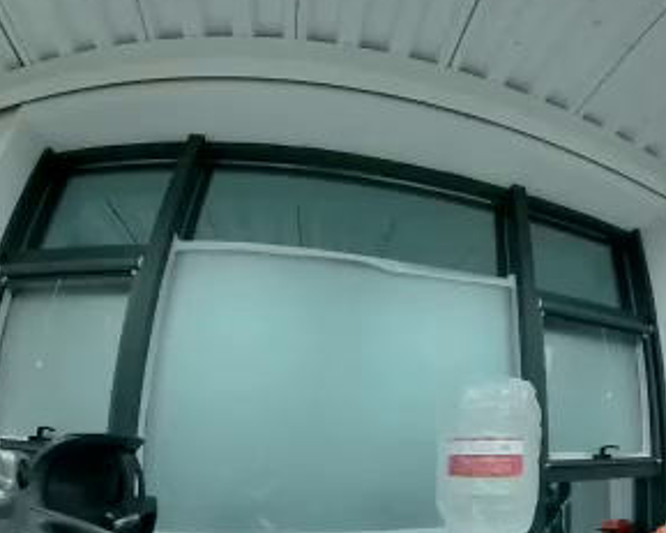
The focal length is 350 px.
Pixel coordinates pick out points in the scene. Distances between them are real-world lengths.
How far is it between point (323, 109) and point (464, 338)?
1.220 m

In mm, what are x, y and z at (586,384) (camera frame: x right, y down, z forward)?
(1250, 509, 1365)

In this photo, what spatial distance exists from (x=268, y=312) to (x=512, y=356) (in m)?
1.104

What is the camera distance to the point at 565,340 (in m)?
1.483

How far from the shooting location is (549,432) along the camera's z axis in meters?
1.230

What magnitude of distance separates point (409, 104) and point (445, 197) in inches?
21.03

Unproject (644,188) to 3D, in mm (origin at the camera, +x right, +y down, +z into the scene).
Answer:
(1730, -628, 1636)

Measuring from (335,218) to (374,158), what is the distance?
38.3cm

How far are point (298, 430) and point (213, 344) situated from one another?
483 mm

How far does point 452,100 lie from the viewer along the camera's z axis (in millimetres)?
1623

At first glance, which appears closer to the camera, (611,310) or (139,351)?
(139,351)

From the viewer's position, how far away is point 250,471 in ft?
3.858

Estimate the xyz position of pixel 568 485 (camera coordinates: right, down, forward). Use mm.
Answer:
(1326, 1187, 1404)

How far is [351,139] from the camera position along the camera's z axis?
181.6 cm

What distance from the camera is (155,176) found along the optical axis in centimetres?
189.1

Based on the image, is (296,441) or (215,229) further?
(215,229)

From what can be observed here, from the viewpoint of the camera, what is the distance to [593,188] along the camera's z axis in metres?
1.700

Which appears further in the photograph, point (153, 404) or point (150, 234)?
point (150, 234)

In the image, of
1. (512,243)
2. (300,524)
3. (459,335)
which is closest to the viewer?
(300,524)

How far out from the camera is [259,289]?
153.2cm

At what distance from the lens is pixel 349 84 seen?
1.630 metres

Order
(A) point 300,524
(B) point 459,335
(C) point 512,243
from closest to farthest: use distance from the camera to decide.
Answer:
(A) point 300,524, (B) point 459,335, (C) point 512,243

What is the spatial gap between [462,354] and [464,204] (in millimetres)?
895
